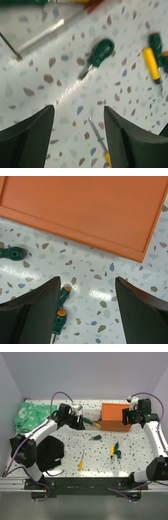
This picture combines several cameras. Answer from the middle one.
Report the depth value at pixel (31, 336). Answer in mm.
74
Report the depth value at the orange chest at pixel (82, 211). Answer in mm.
197
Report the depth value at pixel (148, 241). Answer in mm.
194
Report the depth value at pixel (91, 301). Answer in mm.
356
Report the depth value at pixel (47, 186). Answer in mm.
196
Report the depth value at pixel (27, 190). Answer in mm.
197
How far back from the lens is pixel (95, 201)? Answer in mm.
195
